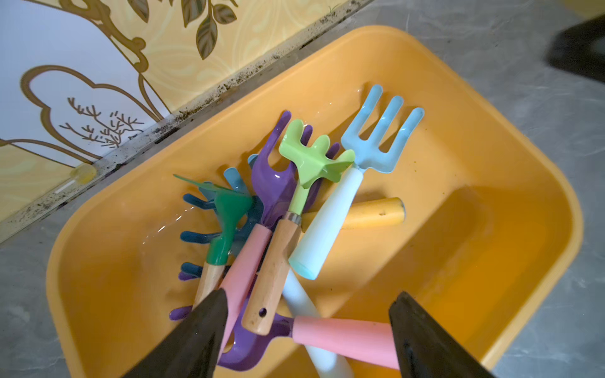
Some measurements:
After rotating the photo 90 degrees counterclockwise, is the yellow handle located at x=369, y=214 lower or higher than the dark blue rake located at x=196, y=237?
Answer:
higher
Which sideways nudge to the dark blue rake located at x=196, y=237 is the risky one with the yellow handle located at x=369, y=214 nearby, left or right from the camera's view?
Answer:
right
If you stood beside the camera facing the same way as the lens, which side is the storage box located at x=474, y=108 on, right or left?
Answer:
right
